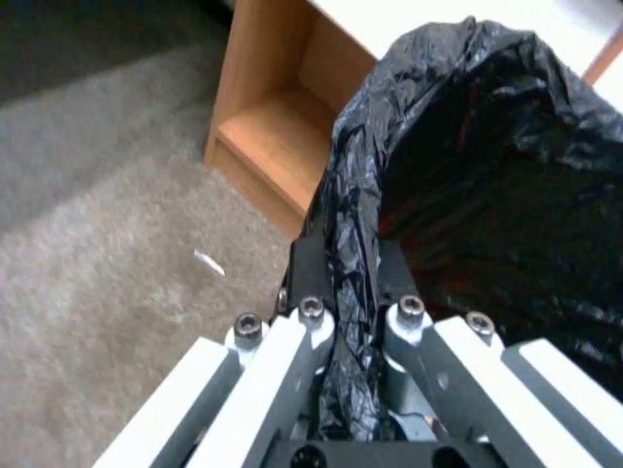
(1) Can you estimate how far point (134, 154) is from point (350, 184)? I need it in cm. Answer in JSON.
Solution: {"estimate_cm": 48.8}
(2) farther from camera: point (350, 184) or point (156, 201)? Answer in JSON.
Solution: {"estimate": "point (156, 201)"}
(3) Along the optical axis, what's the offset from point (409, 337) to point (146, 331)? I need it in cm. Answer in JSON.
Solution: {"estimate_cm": 27.8}
